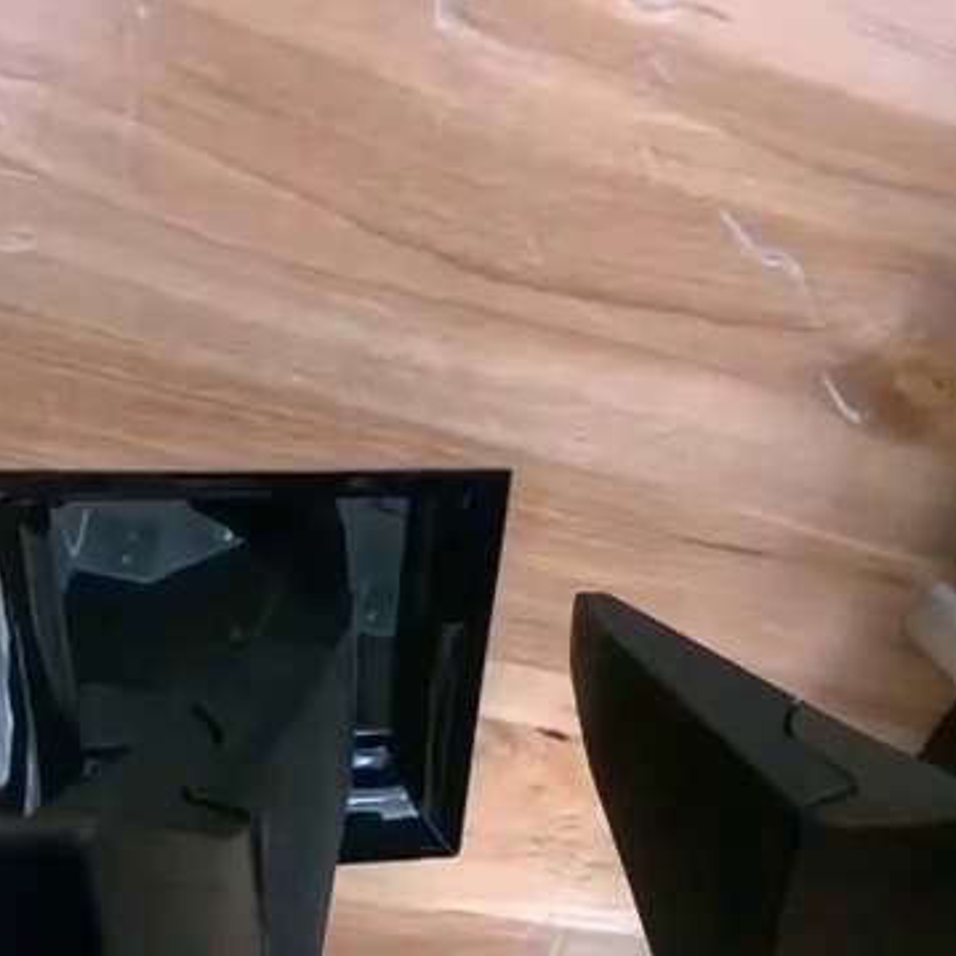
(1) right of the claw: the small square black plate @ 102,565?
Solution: no
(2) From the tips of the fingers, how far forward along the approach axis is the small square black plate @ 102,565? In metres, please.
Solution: roughly 0.006 m
